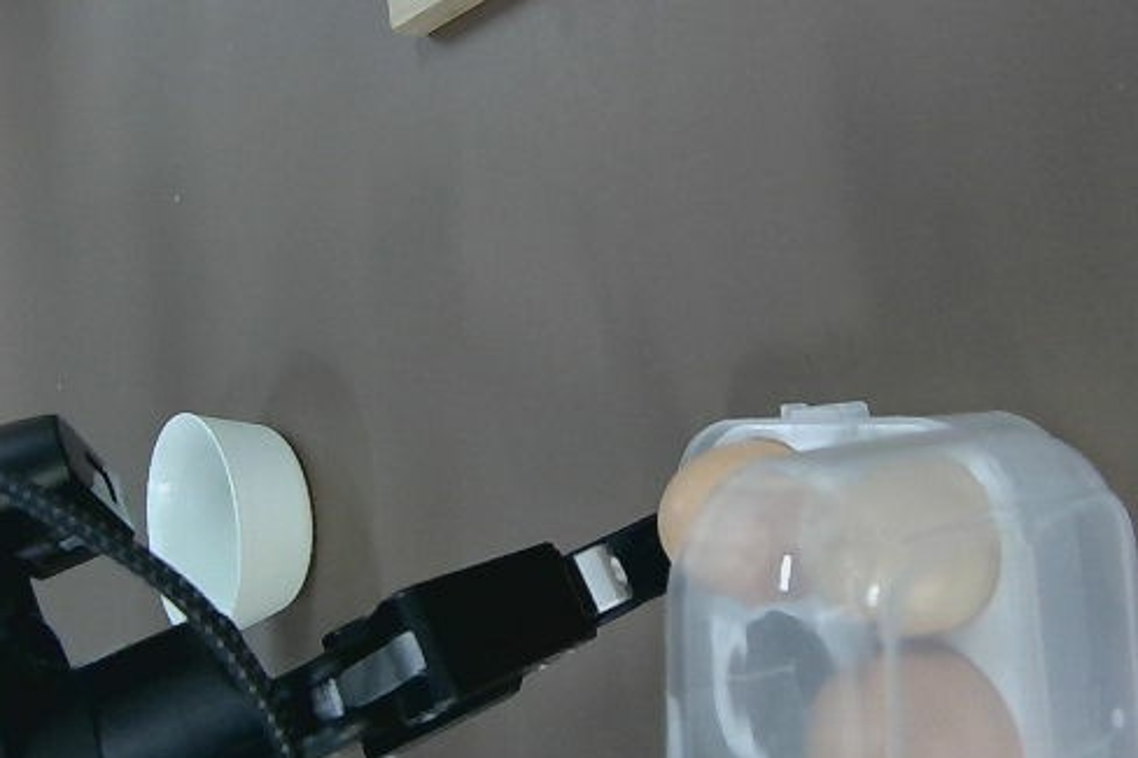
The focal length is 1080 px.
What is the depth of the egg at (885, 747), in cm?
22.2
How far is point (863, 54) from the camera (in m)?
0.303
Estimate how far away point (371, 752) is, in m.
0.268
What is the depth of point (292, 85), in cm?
56.1
